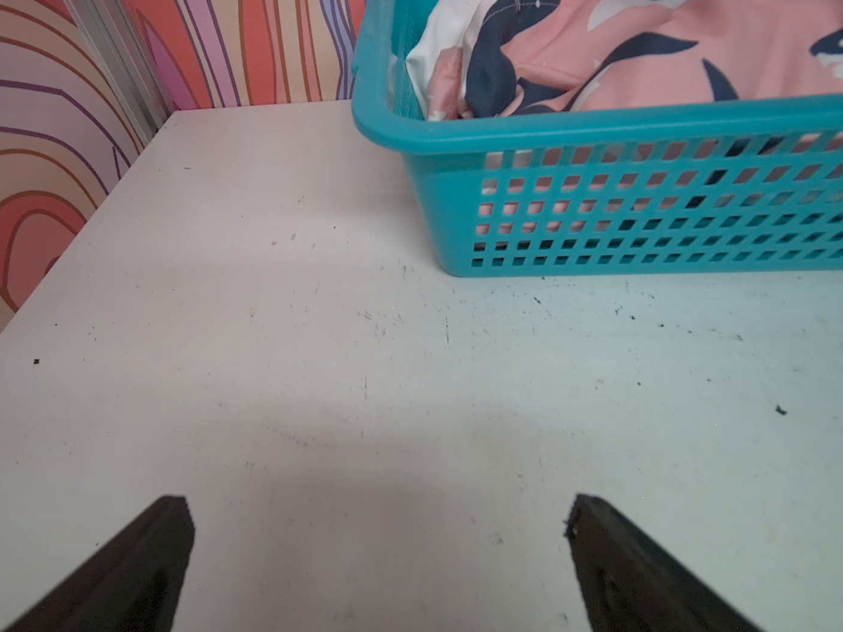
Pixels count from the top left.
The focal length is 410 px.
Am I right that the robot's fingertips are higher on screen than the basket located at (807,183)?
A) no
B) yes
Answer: A) no
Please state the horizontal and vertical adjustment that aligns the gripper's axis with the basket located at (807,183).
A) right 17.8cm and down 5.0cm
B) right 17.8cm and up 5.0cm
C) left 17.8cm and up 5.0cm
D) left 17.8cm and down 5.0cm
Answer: B) right 17.8cm and up 5.0cm
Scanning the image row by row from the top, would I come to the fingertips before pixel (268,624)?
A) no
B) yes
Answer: B) yes
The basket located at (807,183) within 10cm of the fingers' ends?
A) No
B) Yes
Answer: A) No
